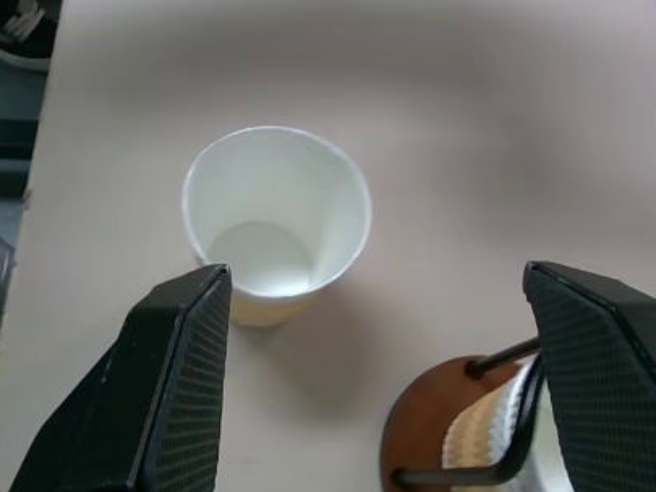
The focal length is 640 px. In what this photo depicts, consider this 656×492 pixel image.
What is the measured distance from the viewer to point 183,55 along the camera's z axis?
14.03 inches

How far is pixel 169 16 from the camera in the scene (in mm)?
364

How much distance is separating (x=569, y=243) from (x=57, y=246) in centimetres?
27.4

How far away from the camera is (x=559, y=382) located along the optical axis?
0.10 metres

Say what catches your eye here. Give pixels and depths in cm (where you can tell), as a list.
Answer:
- lone cup (277, 220): 32.7 cm
- holder (473, 478)

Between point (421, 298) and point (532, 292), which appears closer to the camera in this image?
point (532, 292)

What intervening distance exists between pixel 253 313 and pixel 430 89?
0.606 feet

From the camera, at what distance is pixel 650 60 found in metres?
0.43

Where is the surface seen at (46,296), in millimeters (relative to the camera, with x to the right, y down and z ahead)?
(-132, 24, 297)

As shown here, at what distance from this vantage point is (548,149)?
15.12 inches

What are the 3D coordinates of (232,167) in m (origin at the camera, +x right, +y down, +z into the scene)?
(-0.040, -0.033, 0.270)

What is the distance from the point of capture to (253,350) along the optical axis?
0.31 meters

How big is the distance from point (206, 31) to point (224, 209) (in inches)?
4.99

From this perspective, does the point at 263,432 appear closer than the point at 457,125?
Yes

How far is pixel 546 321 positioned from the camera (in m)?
0.10

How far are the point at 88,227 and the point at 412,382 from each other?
17.6 cm

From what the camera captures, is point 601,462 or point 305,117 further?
point 305,117

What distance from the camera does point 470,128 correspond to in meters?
0.38
